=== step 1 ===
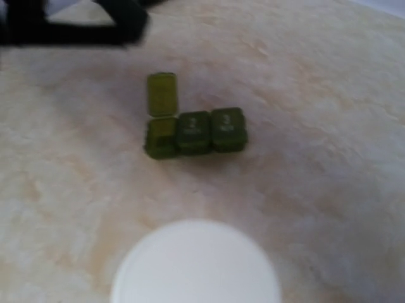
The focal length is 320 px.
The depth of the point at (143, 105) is 35.1cm.
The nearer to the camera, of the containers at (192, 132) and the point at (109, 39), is the point at (109, 39).
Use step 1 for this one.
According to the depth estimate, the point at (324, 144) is 27.6cm from the camera.
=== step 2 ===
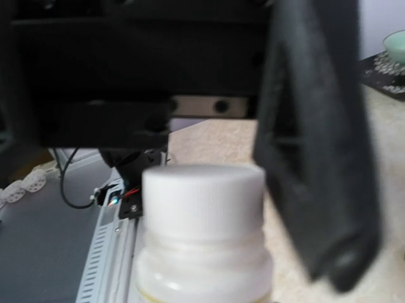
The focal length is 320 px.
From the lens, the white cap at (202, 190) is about 6.0cm away.
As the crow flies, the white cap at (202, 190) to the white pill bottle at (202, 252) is 1.2cm.
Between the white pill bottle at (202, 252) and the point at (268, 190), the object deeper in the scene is the point at (268, 190).
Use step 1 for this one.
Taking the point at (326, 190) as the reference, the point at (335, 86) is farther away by 8.0cm.
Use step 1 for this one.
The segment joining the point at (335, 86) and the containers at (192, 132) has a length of 16.6cm.
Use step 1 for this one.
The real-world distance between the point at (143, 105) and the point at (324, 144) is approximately 19.3cm.
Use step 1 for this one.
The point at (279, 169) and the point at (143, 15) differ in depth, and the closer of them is the point at (143, 15).
